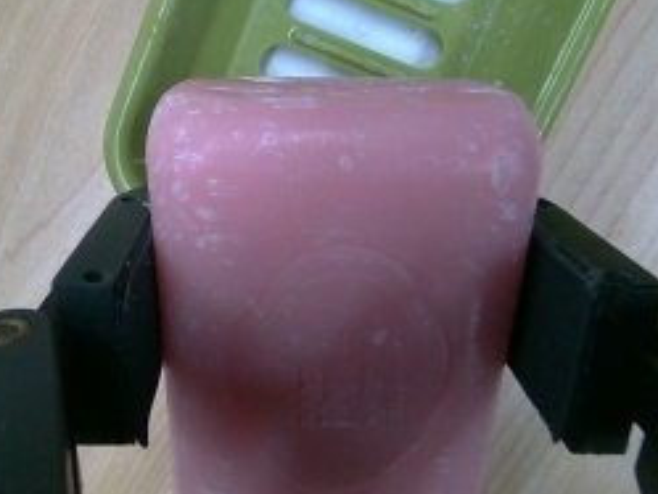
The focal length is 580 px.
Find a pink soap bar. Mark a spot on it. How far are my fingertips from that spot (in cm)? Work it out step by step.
Where the fingertips would meet: pixel (321, 229), depth ≈ 11.2 cm
Pink soap bar: pixel (344, 186), depth ≈ 7.2 cm
Ahead = object depth − fingertip depth = 7.2 − 11.2 = -4.0 cm
Right of the fingertips ≈ 0.0 cm
Down from the fingertips ≈ -0.6 cm
Distance = √(ahead² + right² + down²) = √((-4.0)² + 0.0² + (-0.6)²) = 4.0 cm
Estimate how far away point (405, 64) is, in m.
0.144
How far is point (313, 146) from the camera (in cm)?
7.2
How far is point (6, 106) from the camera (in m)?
0.169
